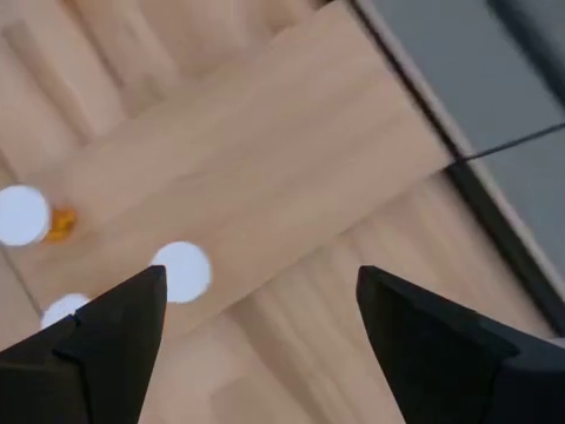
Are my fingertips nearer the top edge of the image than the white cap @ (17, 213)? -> No
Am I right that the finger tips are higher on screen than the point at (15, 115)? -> No
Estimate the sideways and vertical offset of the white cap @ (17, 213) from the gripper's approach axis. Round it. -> 17 centimetres left, 4 centimetres down
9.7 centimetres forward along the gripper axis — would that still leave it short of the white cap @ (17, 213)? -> Yes
